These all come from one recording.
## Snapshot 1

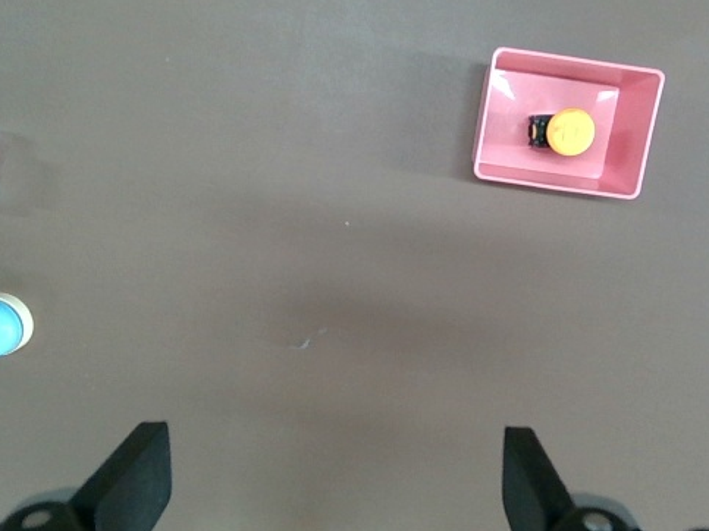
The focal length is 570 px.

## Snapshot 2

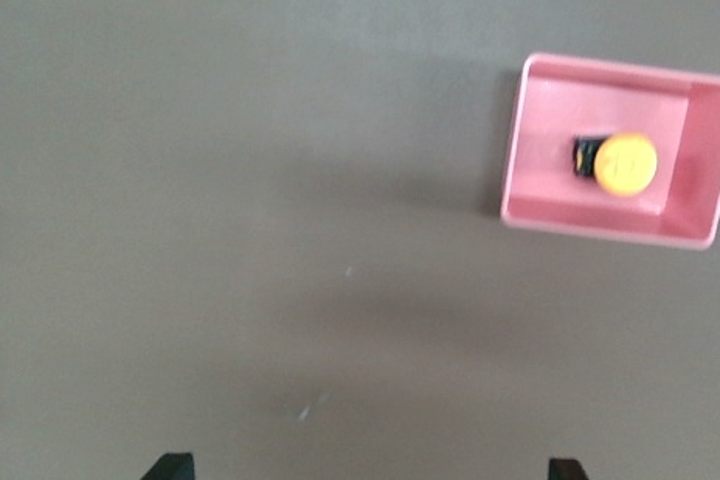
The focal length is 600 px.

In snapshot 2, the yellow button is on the right.
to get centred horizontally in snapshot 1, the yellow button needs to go left.
